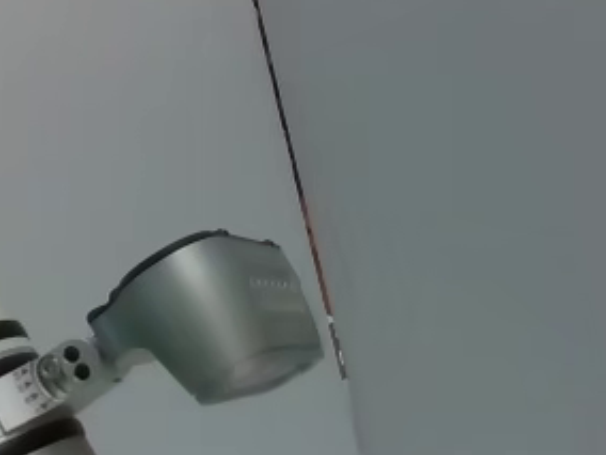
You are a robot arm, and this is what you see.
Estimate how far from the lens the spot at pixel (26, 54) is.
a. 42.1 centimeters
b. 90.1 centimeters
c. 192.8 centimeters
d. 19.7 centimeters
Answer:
b. 90.1 centimeters
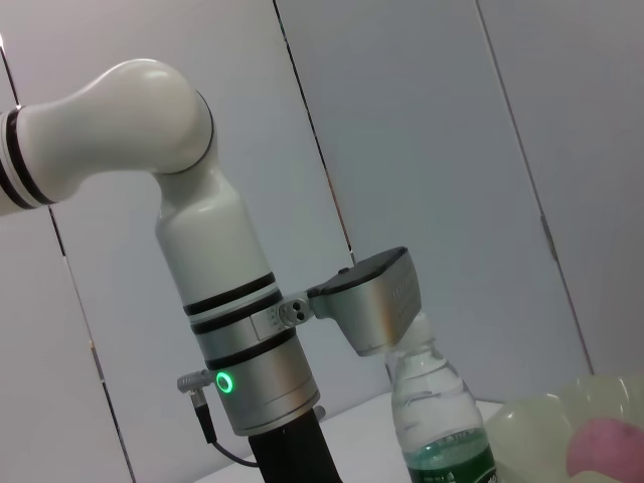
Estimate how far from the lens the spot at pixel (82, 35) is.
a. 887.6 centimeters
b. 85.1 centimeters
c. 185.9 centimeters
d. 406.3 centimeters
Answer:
b. 85.1 centimeters
